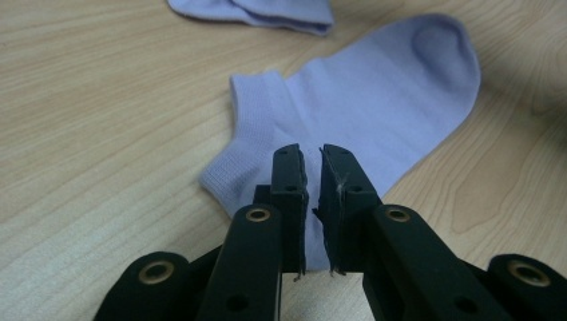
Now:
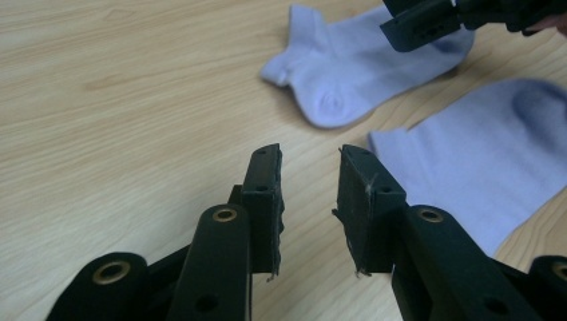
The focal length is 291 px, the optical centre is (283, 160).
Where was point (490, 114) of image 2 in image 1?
[385, 55]
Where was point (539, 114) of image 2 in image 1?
[435, 52]
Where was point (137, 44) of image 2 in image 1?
out of view
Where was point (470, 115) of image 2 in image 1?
[363, 58]
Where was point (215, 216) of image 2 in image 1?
on the gripper
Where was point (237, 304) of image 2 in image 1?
on the gripper
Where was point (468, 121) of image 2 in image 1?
[361, 63]
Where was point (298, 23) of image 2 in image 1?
out of view
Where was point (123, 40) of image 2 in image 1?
out of view
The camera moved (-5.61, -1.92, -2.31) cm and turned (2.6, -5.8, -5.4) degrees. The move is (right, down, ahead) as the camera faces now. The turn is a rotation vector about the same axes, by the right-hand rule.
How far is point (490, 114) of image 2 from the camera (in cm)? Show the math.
Same point in image 1: (385, 55)
Lens distortion: small
Without the rotation = (385, 55) rotated by (-2.6, 5.8, 5.4) degrees = (427, 77)
Disparity in x = 427 - 490 = -63 px
Pixels from centre = 427 - 283 = 144 px
Depth = (focal length * move right - pixels from centre * move ahead) / disparity = (291 * (-5.61) - 144 * (-2.31)) / (-63) = (-1632.51 - (-332.64)) / (-63) = -1299.87 / (-63) = 20.6 cm
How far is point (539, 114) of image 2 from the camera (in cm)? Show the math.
Same point in image 1: (435, 52)
Lens distortion: small
Without the rotation = (435, 52) rotated by (-2.6, 5.8, 5.4) degrees = (482, 77)
Disparity in x = 482 - 539 = -57 px
Pixels from centre = 482 - 283 = 199 px
Depth = (focal length * move right - pixels from centre * move ahead) / disparity = (291 * (-5.61) - 199 * (-2.31)) / (-57) = (-1632.51 - (-459.69)) / (-57) = -1172.82 / (-57) = 20.6 cm
